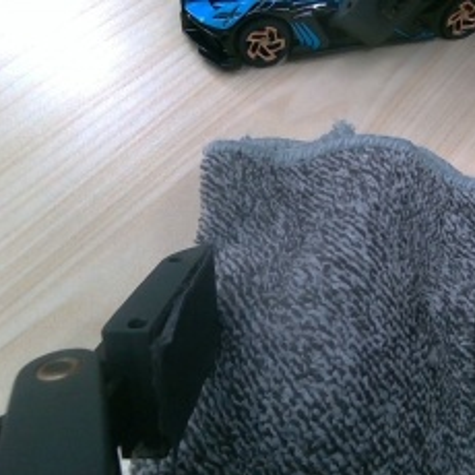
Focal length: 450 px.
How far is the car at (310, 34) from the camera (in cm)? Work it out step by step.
Real span: about 12.7 cm
Opposite edges: (186, 34), (469, 34)
Apparent span = 469 - 186 = 283 px
Depth = focal length * real span / apparent span = 450 * 12.7 / 283 = 20.2 cm
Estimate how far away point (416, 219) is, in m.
0.123
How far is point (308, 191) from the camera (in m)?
0.124
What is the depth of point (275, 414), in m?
0.088
